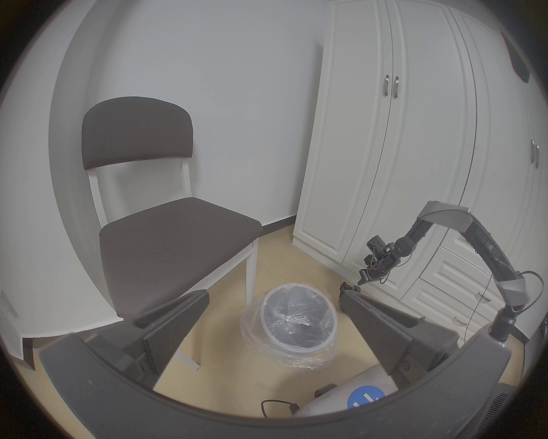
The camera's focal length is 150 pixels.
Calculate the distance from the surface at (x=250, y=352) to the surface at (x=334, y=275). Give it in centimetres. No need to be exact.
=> 65cm
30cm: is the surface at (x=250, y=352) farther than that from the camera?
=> yes
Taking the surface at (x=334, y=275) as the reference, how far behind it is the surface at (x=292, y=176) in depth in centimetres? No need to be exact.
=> 28cm
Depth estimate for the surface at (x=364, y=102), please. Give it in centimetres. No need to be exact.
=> 51cm
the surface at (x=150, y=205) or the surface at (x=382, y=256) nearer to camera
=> the surface at (x=382, y=256)
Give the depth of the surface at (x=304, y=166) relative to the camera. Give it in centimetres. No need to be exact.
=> 119cm
